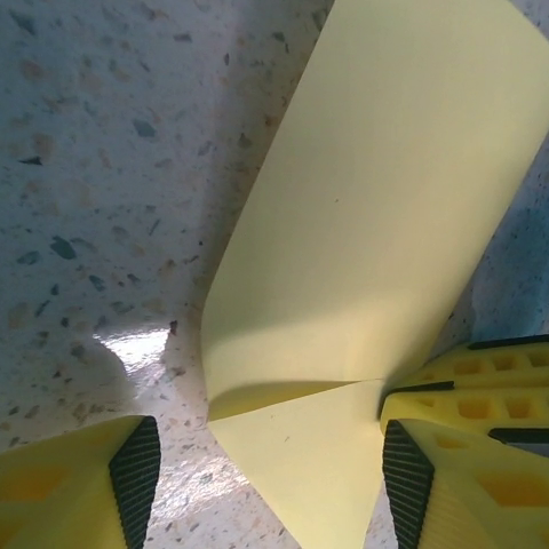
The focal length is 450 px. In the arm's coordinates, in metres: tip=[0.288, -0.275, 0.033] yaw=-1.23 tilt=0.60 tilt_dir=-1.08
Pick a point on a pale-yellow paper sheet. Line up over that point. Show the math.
Pale-yellow paper sheet: at (427, 103)
Spot straight below the gripper: (222, 385)
Gap right in the image ≈ 0.060 m
Gap up in the image ≈ 0.064 m
Image right, in the arm's axes = (cos(yaw), sin(yaw)) = (cos(-1.23), sin(-1.23)) = (0.334, -0.942)
Image up, in the arm's axes = (-sin(yaw), cos(yaw)) = (0.942, 0.334)
Move = gap right × image right + gap up × image up = 0.060 × (0.334, -0.942) + 0.064 × (0.942, 0.334) = (0.080, -0.035) m
New position = tip + move = (0.288, -0.275) + (0.080, -0.035) = (0.368, -0.310) m
Length of the move = √(0.080² + (-0.035)²) = 0.087 m
Lined up before moving (within 0.02 m)? 0.087 ≥ 0.02, so no
